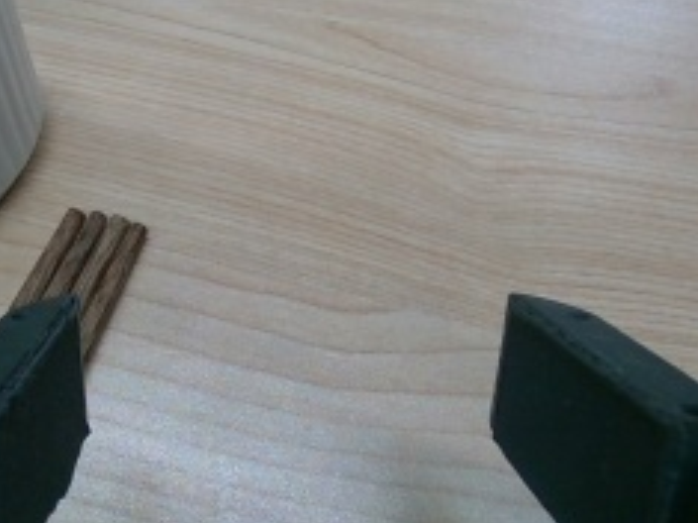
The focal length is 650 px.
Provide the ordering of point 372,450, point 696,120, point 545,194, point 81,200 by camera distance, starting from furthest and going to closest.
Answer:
point 696,120 > point 545,194 > point 81,200 > point 372,450

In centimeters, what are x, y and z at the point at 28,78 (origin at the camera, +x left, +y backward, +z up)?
(7.7, -14.7, 4.5)

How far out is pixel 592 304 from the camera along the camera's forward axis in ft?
0.514

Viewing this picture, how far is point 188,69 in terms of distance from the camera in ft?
0.605

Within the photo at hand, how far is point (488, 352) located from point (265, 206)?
62 millimetres

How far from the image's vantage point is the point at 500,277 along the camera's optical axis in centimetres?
15.7

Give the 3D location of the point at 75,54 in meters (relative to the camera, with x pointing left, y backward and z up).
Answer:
(0.080, -0.182, 0.061)

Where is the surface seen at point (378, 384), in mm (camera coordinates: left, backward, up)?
(-6, -137, -26)

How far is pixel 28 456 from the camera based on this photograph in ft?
0.218

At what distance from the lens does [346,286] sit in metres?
0.150

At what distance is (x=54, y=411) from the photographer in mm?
75

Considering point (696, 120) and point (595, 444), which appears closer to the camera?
point (595, 444)

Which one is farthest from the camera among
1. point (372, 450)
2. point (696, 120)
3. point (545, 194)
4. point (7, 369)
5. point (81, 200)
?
point (696, 120)

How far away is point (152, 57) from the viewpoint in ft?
0.608

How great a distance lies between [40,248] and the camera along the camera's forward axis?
0.473ft

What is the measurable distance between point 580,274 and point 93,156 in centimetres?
12.3

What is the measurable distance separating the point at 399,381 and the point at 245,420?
0.110 ft

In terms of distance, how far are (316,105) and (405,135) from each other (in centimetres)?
2.6

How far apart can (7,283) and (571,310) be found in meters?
0.116

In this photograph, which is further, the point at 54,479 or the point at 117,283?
the point at 117,283

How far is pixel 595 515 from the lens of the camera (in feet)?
0.261

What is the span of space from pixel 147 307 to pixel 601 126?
13.1 centimetres
